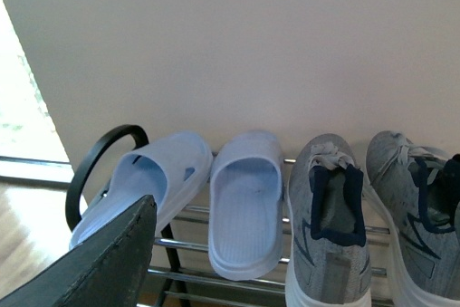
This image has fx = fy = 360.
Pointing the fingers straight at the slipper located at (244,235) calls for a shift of 4.1 cm to the left and 21.5 cm down.
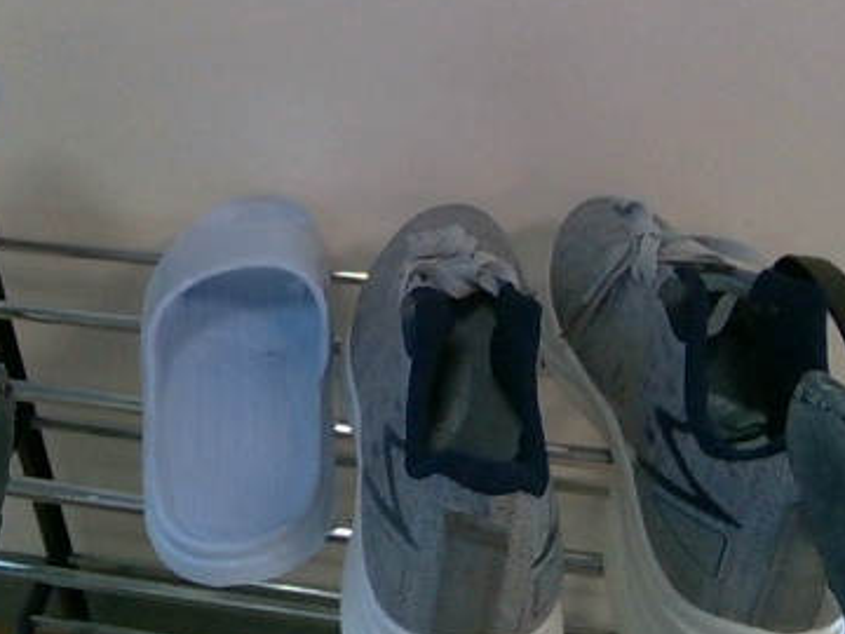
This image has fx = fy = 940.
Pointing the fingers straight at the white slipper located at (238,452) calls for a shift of 4.5 cm to the left and 22.0 cm down.
